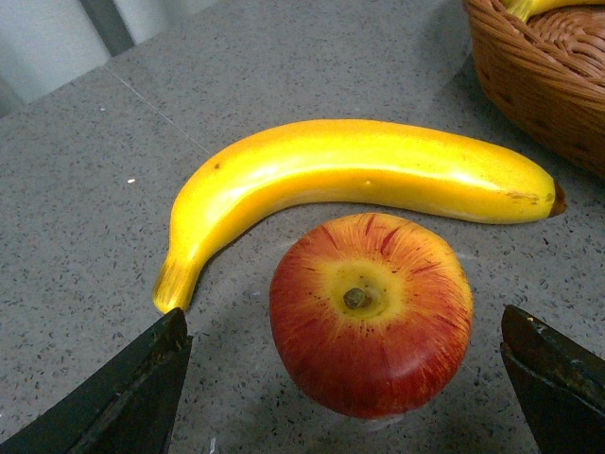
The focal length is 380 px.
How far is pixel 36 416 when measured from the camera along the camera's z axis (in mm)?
157

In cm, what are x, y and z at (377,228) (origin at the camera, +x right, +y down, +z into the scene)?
(2.5, -0.1, 12.4)

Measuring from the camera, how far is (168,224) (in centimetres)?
20.7

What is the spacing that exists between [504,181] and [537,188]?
0.015 meters

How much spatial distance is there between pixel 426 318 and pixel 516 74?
0.142m

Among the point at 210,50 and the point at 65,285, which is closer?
the point at 65,285

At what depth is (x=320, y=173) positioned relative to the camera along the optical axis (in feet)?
0.585

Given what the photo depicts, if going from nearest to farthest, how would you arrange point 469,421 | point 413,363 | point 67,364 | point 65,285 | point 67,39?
point 413,363 < point 469,421 < point 67,364 < point 65,285 < point 67,39

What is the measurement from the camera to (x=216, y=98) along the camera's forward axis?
262mm

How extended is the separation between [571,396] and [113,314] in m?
0.179

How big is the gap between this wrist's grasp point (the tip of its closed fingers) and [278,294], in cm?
2.4

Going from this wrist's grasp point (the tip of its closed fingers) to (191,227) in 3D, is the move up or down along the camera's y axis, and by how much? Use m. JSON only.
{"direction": "up", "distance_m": 0.024}

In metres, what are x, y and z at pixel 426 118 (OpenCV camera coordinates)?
(0.078, -0.071, 0.235)

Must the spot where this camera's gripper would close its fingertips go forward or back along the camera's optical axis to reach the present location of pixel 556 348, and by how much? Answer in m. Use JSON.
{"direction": "back", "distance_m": 0.021}

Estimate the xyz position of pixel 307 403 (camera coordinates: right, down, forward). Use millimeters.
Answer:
(2, 69, 153)

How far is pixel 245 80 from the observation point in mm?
271

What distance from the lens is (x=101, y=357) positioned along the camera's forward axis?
0.169 metres

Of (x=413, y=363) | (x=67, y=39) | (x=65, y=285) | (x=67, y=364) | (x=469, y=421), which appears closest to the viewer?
(x=413, y=363)

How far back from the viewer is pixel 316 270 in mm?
120

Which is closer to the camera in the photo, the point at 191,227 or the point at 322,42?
the point at 191,227

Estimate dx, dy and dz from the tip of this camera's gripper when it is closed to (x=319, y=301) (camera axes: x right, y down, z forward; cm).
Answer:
(-0.4, -0.1, 1.3)

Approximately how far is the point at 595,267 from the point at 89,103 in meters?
0.327

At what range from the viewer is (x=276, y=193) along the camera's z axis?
18.2cm

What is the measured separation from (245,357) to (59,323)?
94 mm

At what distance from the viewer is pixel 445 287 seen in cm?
11.1

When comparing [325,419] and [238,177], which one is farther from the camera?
[238,177]

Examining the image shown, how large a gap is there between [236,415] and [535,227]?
167mm
